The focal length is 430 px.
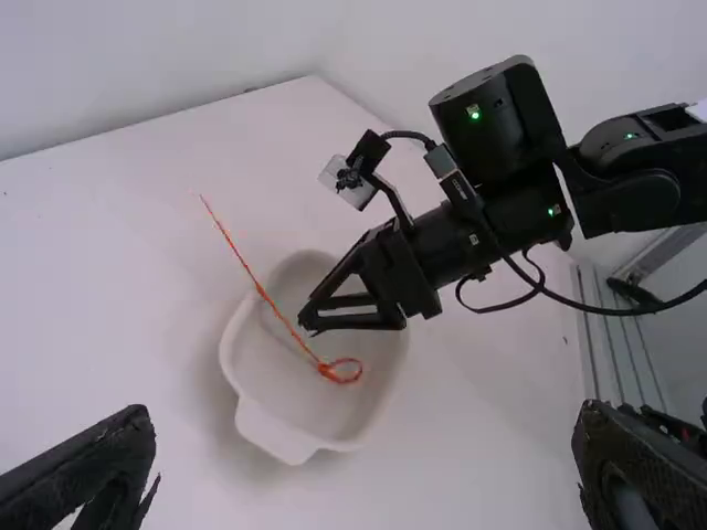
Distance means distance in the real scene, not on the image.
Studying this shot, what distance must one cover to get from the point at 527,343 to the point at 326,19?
27.84 inches

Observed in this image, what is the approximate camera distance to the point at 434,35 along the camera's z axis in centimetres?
81.6

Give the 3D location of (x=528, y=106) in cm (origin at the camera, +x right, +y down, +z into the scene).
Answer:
(10.1, -9.9, 26.1)

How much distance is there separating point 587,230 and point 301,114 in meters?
0.586

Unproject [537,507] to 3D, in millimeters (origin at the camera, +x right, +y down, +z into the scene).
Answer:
(167, 228, 409)

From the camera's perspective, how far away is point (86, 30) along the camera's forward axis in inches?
15.77

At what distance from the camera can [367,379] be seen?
40.8 centimetres

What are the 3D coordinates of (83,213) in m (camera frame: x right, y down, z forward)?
(-0.250, -0.050, 0.383)

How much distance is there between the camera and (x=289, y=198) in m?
0.558

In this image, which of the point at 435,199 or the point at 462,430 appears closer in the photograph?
the point at 462,430

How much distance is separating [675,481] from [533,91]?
244 millimetres

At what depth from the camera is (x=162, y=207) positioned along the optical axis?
436 mm

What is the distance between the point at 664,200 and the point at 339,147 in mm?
555

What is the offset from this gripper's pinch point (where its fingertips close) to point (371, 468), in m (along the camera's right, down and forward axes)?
(0.007, 0.129, 0.256)

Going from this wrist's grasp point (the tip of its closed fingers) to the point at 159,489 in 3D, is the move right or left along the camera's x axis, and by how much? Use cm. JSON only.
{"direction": "left", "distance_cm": 12.8}

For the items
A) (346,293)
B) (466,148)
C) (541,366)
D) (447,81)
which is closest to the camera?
(466,148)

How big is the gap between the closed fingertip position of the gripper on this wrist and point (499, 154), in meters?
0.225

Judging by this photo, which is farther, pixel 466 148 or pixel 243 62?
pixel 243 62

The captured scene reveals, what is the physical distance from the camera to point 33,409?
265mm

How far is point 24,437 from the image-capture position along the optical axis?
25.3 centimetres

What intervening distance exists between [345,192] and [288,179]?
0.975 ft

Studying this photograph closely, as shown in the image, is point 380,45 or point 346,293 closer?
point 346,293

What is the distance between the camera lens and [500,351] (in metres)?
0.554

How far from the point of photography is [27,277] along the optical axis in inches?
12.54

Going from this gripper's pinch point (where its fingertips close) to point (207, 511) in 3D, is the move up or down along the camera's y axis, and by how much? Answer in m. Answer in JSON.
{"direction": "down", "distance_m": 0.121}

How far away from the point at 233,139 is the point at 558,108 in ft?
1.943

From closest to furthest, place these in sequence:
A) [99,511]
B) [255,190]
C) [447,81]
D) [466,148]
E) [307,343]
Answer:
[99,511] < [466,148] < [307,343] < [255,190] < [447,81]
